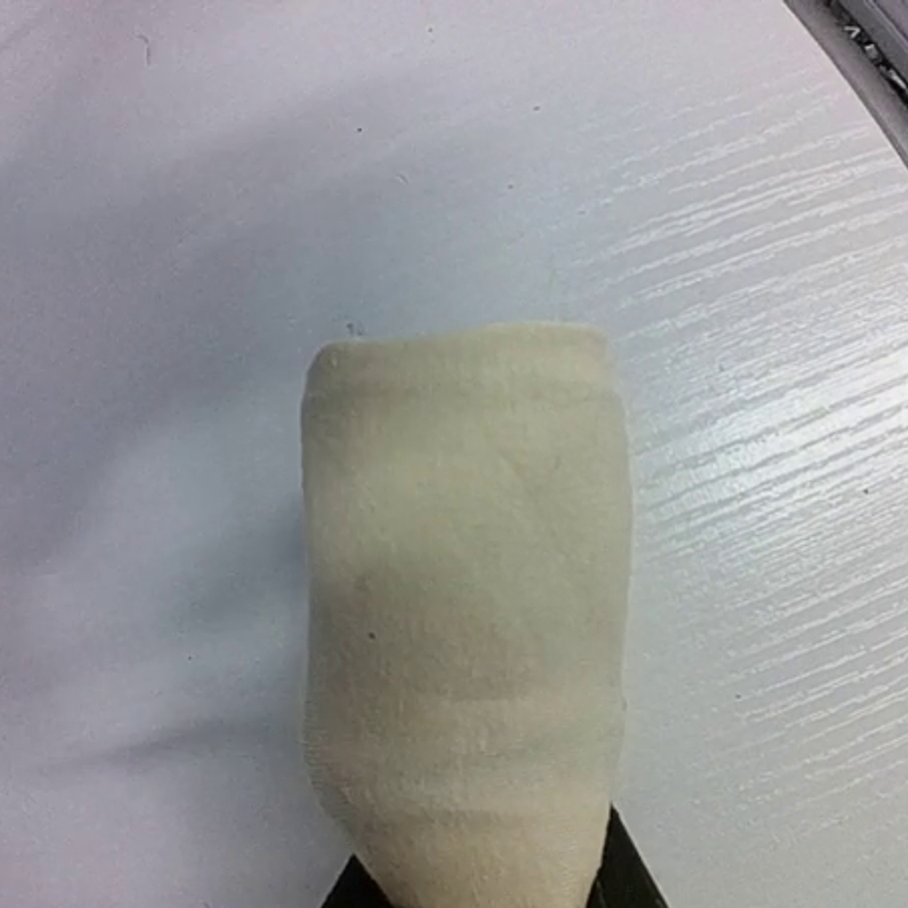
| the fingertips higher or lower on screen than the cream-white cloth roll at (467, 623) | lower |
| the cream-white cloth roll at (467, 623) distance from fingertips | 2 in |
